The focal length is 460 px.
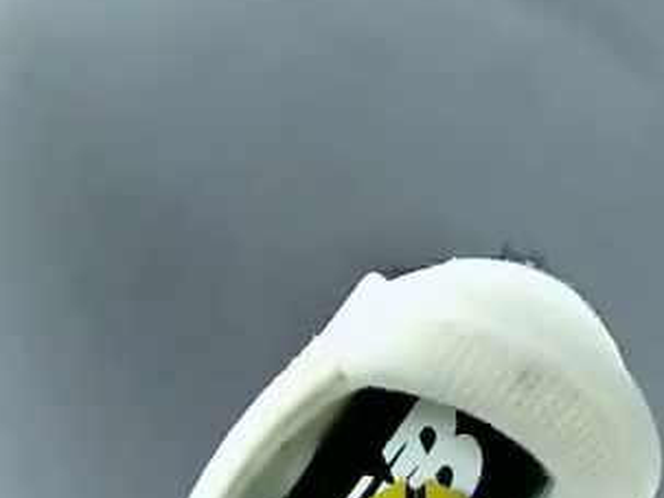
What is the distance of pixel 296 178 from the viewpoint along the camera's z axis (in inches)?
7.09

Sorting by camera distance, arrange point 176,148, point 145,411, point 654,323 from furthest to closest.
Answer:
point 176,148
point 145,411
point 654,323

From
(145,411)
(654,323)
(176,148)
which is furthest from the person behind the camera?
(176,148)

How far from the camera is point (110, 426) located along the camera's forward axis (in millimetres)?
174

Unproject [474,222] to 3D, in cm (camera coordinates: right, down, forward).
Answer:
(5.2, -1.0, 16.3)

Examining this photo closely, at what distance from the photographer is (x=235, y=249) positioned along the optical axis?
0.178 metres

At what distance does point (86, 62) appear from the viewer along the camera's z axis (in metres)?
0.226

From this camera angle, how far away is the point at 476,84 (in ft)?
0.579

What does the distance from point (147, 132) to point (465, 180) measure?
144mm

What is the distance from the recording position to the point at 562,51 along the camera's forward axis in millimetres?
174

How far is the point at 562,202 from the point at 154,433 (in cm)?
18.6

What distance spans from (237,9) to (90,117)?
9.1 centimetres

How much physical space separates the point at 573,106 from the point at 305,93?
112 mm

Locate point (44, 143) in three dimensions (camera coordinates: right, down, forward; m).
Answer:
(-0.162, -0.063, 0.218)

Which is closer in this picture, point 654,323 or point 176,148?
point 654,323

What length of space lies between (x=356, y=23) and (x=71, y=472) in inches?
9.57

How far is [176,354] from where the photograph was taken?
0.571 ft

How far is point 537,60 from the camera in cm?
17.5

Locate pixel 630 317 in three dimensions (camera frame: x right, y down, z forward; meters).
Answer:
(0.110, 0.023, 0.144)

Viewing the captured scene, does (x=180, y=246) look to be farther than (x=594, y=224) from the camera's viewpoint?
Yes

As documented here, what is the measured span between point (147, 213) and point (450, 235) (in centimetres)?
12.7

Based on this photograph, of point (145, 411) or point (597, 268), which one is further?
point (145, 411)

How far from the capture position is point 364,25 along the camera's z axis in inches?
7.60
